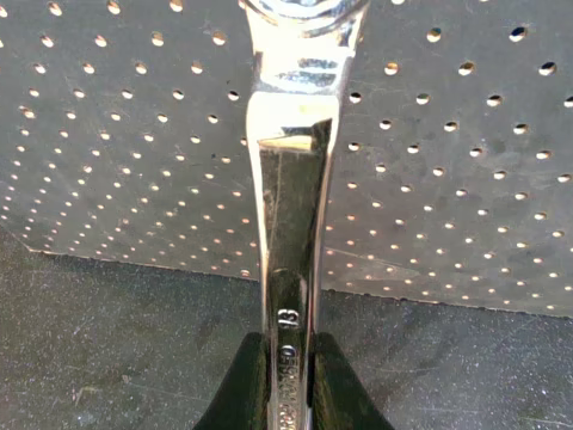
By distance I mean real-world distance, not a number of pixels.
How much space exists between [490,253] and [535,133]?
87 millimetres

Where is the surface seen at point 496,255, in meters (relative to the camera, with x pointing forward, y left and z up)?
(0.221, -0.119, -0.023)

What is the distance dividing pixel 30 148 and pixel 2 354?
0.181 m

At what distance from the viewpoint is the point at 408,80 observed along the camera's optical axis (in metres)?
0.148

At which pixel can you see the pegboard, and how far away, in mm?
(503,157), 168 mm

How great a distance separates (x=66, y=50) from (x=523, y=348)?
12.24 inches

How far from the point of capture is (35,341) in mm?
301

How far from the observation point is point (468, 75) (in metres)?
0.143

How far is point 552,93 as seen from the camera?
0.465 ft

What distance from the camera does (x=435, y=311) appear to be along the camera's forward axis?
0.275m

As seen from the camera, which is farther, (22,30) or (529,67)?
(22,30)

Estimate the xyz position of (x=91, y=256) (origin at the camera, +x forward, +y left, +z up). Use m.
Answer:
(0.331, 0.169, -0.036)

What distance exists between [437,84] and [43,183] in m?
0.247

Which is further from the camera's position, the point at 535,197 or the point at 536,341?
the point at 536,341

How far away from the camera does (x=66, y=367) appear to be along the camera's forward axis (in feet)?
0.941

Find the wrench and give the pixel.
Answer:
(288, 179)

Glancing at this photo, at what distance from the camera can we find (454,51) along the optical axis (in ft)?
0.449

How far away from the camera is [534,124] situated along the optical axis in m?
0.153

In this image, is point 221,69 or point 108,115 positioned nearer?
point 221,69
